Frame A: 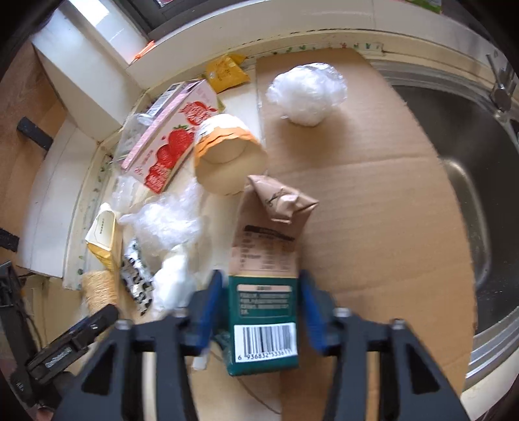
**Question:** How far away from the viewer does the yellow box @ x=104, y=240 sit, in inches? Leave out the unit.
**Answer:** 7

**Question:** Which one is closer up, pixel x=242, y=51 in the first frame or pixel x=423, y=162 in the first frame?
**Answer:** pixel x=423, y=162 in the first frame

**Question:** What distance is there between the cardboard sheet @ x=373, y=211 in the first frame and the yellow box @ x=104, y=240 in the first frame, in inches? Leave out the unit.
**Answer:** 10

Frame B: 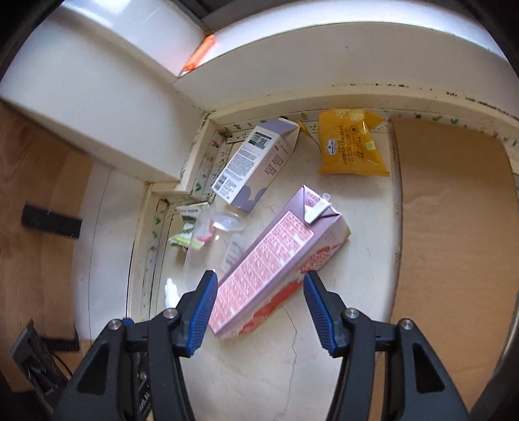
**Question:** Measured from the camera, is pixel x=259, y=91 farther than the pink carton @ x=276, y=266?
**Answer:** yes

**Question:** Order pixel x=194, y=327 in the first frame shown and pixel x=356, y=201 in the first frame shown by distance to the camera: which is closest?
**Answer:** pixel x=194, y=327 in the first frame shown

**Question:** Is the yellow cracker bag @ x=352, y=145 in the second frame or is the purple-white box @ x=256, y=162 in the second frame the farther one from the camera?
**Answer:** purple-white box

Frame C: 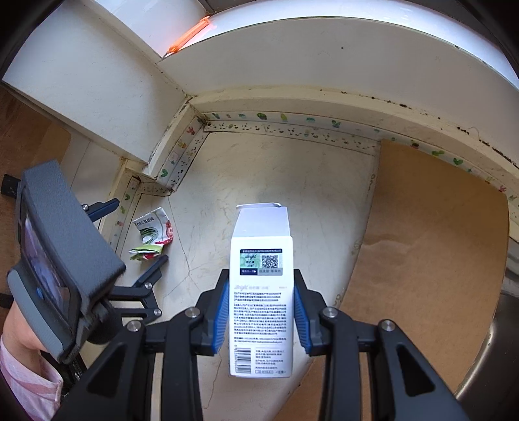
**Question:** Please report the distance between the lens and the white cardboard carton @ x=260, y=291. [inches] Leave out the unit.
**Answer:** 4

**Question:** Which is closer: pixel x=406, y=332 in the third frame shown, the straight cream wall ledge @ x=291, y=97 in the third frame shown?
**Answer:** pixel x=406, y=332 in the third frame shown

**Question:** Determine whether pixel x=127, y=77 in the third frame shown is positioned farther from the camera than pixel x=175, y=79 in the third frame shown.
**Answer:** no

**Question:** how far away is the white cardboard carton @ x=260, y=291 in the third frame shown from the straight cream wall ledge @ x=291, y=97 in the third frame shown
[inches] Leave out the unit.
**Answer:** 6

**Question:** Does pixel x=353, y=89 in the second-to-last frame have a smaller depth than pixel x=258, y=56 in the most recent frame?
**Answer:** no

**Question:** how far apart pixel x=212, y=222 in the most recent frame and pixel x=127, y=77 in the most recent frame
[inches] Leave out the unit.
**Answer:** 7

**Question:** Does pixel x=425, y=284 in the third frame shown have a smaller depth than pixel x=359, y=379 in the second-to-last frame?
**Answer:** no

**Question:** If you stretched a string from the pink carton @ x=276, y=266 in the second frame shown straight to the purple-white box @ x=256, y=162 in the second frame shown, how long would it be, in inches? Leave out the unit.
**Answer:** 4

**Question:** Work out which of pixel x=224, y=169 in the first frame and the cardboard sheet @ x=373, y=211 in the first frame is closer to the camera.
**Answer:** cardboard sheet @ x=373, y=211 in the first frame

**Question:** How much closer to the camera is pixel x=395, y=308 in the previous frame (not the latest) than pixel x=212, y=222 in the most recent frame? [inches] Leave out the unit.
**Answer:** 3

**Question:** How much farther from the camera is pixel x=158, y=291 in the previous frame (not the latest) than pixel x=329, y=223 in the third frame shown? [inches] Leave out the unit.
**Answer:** 5

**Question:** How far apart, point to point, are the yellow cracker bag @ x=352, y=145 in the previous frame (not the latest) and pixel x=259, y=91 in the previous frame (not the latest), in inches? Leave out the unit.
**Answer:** 5

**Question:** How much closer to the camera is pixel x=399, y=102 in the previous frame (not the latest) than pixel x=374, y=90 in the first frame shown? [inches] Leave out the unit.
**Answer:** 1

